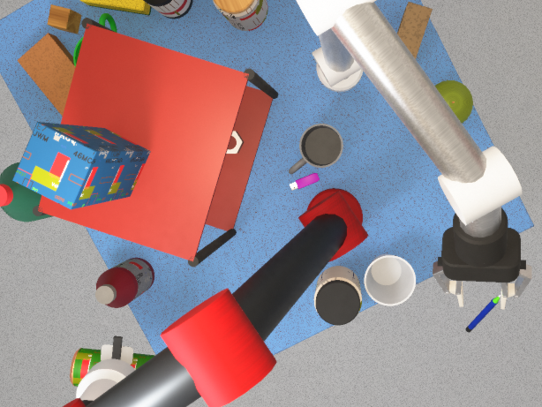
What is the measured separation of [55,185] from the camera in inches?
26.39

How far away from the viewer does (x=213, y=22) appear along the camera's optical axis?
113.3cm

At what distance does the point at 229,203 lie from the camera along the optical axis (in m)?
1.149

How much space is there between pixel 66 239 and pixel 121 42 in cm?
121.1

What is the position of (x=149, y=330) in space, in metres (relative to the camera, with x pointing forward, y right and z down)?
(1.192, -0.225, 0.236)

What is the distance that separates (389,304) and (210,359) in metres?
0.547

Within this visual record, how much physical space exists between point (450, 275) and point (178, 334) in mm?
390

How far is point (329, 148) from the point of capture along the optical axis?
1.124 metres

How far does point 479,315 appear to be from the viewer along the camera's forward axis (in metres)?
0.948

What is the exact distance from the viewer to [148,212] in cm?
85.6

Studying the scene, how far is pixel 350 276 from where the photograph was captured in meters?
1.066

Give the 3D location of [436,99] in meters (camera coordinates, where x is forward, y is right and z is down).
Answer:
(0.623, 0.162, -0.102)

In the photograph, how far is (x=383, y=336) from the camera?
185.4cm

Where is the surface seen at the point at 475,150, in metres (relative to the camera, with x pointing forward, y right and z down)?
(0.647, 0.208, -0.054)

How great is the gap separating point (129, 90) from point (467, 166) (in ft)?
1.463

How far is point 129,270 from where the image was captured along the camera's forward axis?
42.76 inches
